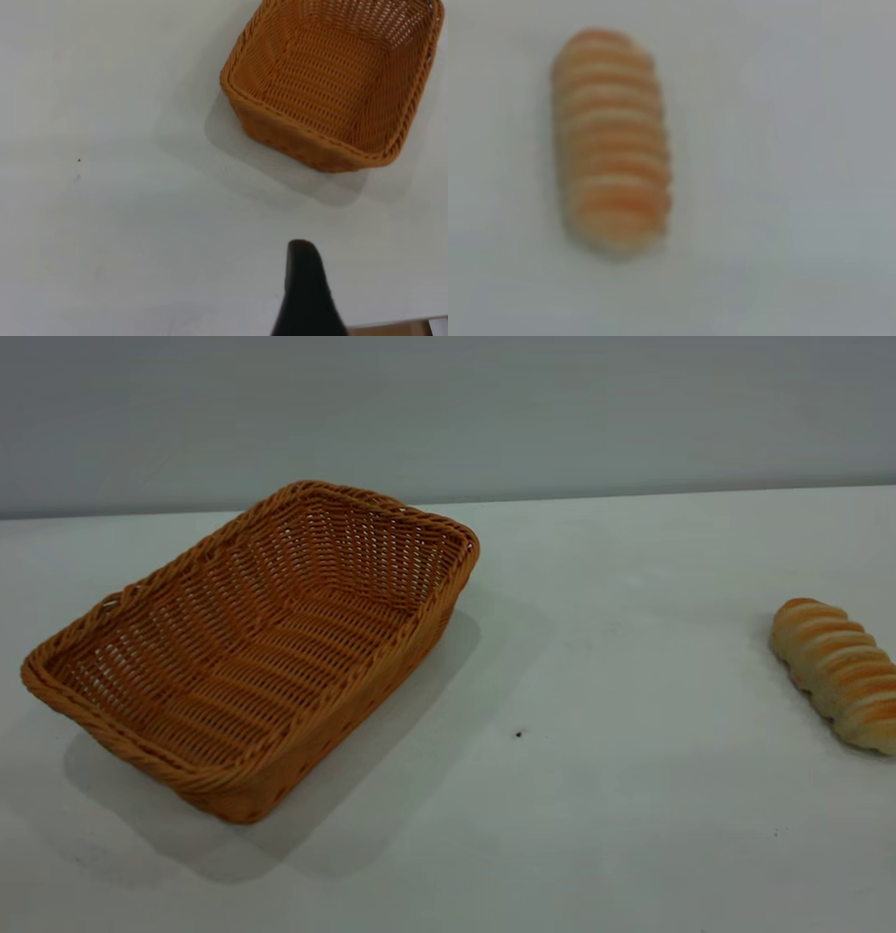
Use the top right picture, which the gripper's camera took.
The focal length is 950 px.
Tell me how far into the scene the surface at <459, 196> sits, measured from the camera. From the viewpoint of this photo, the surface at <459, 196> is 53.0 cm away.
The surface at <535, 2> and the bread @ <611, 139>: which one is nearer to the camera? Between the bread @ <611, 139> and the surface at <535, 2>, the nearer to the camera turns out to be the bread @ <611, 139>.
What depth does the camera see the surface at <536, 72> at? Along the camera's viewing axis, the surface at <536, 72> is 59.6 cm out.
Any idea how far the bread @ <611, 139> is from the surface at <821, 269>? Between the bread @ <611, 139> and the surface at <821, 269>, the distance is 13.6 cm.
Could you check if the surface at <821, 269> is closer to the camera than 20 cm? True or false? False.
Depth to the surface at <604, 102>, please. The surface at <604, 102> is at a depth of 53.5 cm.
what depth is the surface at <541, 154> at The distance from the camera to the surface at <541, 154> is 55.6 cm.
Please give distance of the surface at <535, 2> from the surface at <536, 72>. The segment joining the surface at <535, 2> and the surface at <536, 72> has a length of 6.2 cm.
